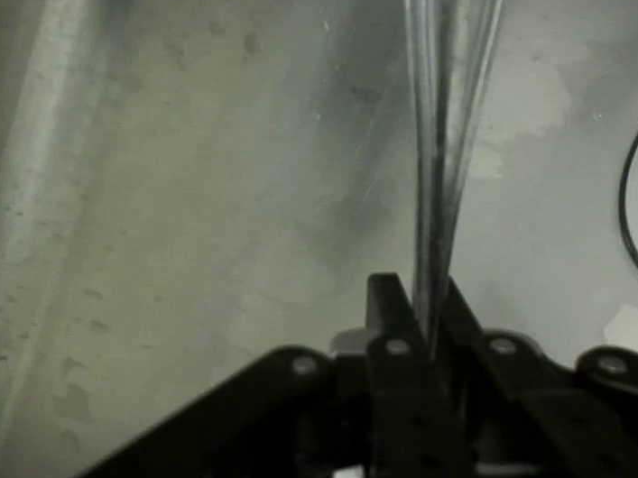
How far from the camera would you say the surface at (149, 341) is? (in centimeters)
29.1 centimeters
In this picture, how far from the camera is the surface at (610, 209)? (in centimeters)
26.7 centimeters
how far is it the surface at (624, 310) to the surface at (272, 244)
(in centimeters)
14.8 centimeters
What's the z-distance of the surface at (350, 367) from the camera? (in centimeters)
13.0 centimeters
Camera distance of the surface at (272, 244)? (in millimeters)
273 millimeters
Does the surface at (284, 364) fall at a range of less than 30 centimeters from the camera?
yep
